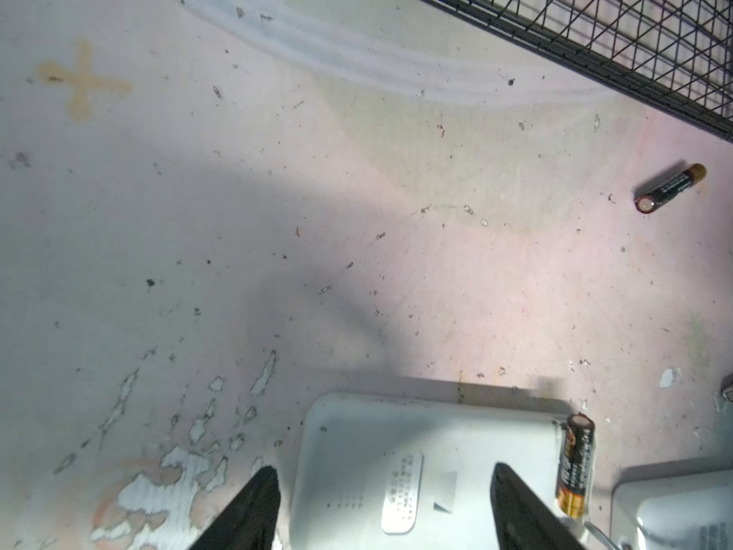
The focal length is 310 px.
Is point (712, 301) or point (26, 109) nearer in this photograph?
point (26, 109)

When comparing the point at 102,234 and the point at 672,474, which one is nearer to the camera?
the point at 102,234

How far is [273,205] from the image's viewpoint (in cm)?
12.0

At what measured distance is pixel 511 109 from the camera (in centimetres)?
14.9

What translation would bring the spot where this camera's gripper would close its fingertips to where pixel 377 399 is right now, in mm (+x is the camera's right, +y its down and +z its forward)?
(1, -11, 31)

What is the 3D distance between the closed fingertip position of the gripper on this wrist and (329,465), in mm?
29

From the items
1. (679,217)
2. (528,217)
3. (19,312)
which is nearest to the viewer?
(19,312)

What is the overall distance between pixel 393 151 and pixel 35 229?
0.124 metres

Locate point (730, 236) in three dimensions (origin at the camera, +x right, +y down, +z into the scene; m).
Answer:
(0.223, -0.022, 0.180)

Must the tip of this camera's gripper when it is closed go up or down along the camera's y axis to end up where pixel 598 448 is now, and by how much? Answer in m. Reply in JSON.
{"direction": "down", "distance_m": 0.026}

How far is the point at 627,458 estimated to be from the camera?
0.151 meters

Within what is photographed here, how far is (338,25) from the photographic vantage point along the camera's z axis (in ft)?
0.432

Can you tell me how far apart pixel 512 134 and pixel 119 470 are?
0.656 ft

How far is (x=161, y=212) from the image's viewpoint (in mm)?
112

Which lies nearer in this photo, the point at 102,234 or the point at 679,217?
the point at 102,234

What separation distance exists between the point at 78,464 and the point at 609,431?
0.745 feet

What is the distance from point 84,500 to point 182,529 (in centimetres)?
3.1

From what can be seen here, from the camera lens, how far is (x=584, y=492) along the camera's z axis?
0.123 m

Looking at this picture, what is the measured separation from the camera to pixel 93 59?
112 millimetres

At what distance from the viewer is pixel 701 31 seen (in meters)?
0.178

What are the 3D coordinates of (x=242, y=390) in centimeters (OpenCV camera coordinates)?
(-4.5, 4.0, 11.2)

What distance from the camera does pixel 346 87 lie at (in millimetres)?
131

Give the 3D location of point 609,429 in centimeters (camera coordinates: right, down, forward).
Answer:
(12.7, 7.6, 14.9)

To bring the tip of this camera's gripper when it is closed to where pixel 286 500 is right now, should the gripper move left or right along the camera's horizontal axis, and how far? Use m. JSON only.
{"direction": "left", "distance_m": 0.034}

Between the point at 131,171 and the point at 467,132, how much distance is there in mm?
132

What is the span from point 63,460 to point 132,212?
0.078 m

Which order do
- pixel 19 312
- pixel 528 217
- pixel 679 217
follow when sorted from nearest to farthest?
pixel 19 312
pixel 528 217
pixel 679 217
